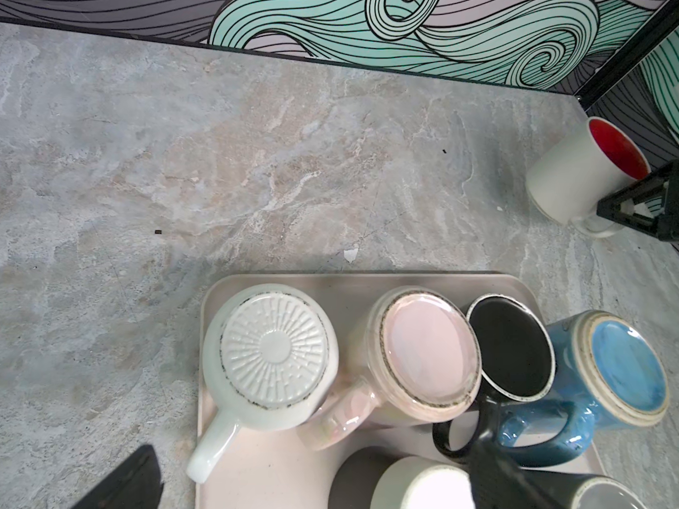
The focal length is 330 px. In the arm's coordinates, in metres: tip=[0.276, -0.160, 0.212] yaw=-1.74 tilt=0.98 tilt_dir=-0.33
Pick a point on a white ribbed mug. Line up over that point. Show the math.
White ribbed mug: pixel (271, 357)
Where the gripper would land: (255, 456)
Gap right in the image ~ -0.001 m
Gap up in the image ~ 0.054 m
Image right, in the arm's axes = (cos(yaw), sin(yaw)) = (cos(-1.74), sin(-1.74)) = (-0.168, -0.986)
Image up, in the arm's axes = (-sin(yaw), cos(yaw)) = (0.986, -0.168)
Move = gap right * image right + gap up * image up = -0.001 * (-0.168, -0.986) + 0.054 * (0.986, -0.168) = (0.053, -0.008) m
Target = tip + move = (0.276, -0.160) + (0.053, -0.008) = (0.329, -0.168) m
Length of the move = sqrt(0.053**2 + (-0.008)**2) = 0.054 m
Lined up already (within 0.02 m)? 0.054 >= 0.02, so no
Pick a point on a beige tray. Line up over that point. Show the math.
Beige tray: pixel (271, 501)
Where the gripper would land: (255, 456)
Gap right in the image ~ 0.015 m
Gap up in the image ~ -0.029 m
Image right, in the arm's axes = (cos(yaw), sin(yaw)) = (cos(-1.74), sin(-1.74)) = (-0.168, -0.986)
Image up, in the arm's axes = (-sin(yaw), cos(yaw)) = (0.986, -0.168)
Move = gap right * image right + gap up * image up = 0.015 * (-0.168, -0.986) + (-0.029) * (0.986, -0.168) = (-0.031, -0.010) m
Target = tip + move = (0.276, -0.160) + (-0.031, -0.010) = (0.245, -0.170) m
Length of the move = sqrt((-0.031)**2 + (-0.010)**2) = 0.033 m
Lined up already (within 0.02 m)? 0.033 >= 0.02, so no
